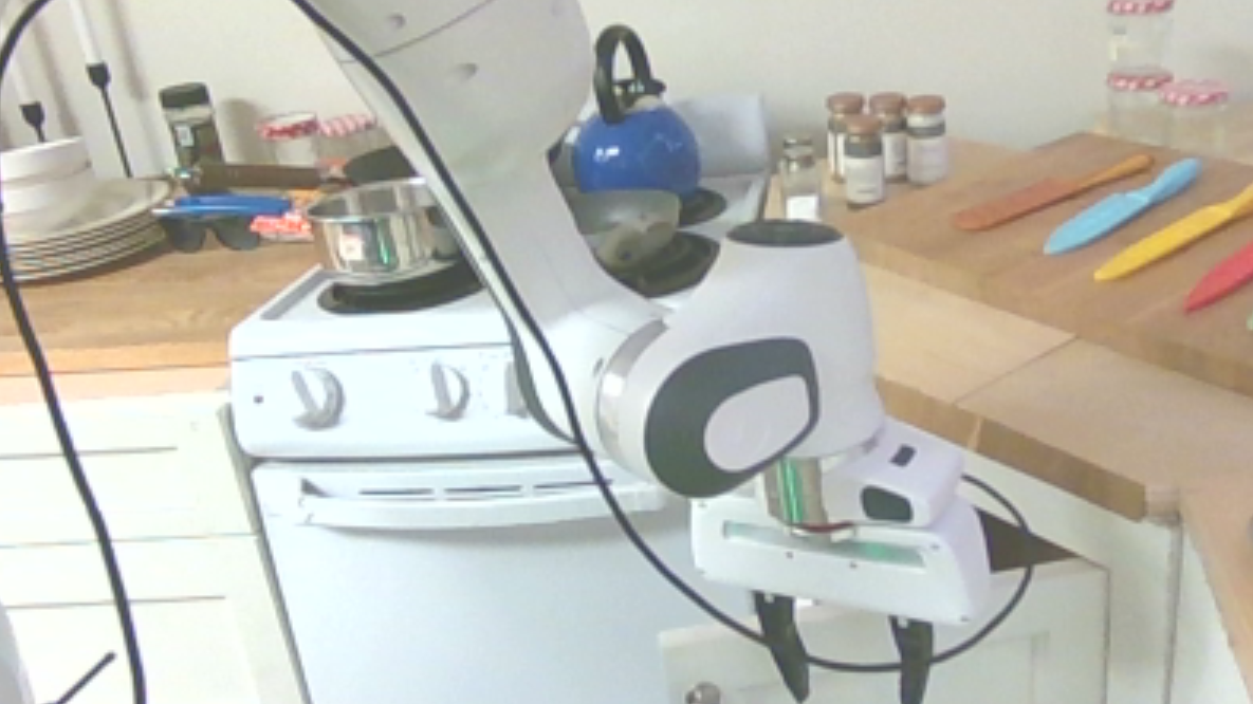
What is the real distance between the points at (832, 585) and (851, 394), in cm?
14.2
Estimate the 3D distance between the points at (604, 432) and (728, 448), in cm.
7.5
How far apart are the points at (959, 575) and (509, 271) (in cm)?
31.8
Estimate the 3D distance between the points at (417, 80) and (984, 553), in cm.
44.4
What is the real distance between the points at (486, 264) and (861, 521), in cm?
26.8
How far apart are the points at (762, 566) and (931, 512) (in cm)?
14.7
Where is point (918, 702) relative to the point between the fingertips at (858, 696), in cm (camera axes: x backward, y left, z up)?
3.4, -3.8, 0.6
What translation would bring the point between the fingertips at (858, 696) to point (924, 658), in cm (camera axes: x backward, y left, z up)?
4.5, -4.1, 3.9
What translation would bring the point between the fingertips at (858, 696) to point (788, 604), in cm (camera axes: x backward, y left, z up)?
1.0, 4.8, 6.5
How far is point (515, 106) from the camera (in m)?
0.540
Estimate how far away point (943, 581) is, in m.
0.751
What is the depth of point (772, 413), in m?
0.669
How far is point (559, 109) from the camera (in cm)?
55.8
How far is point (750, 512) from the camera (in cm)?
80.2
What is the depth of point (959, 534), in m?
0.739
